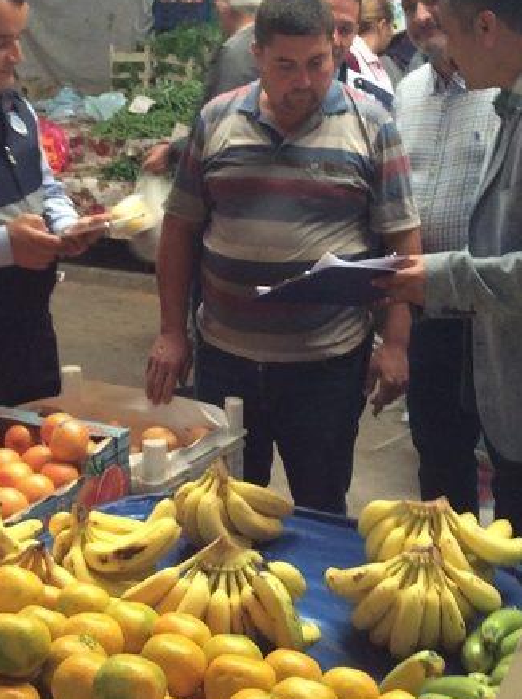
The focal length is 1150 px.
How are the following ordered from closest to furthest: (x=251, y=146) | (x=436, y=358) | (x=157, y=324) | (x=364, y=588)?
(x=364, y=588)
(x=251, y=146)
(x=436, y=358)
(x=157, y=324)

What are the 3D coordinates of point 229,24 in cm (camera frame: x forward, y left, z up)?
(462, 13, 133)

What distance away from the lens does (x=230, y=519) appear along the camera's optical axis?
6.79 feet

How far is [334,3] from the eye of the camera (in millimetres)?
3732

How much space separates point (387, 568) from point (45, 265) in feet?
3.59

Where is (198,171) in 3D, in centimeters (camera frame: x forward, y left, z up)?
(287, 16, 45)

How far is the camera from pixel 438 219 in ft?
10.4

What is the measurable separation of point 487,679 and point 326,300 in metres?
1.01

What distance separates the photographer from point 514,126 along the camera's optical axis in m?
2.33

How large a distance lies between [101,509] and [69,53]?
7753mm

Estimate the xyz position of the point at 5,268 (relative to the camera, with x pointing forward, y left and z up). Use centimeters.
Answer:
(260, 58, 18)

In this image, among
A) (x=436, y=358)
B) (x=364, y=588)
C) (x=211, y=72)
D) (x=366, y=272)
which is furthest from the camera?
(x=211, y=72)

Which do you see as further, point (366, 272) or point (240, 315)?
point (240, 315)

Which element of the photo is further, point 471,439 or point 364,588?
point 471,439

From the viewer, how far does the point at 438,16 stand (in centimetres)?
236

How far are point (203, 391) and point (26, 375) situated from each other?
49cm

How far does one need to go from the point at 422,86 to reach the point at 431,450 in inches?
41.5

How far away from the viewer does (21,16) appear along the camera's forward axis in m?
2.50

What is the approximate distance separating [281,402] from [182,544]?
863 mm

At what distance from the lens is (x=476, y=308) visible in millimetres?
2338

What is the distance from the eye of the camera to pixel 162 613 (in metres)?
1.61

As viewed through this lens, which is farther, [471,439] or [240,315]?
[471,439]

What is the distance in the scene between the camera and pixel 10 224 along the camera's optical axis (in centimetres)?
244
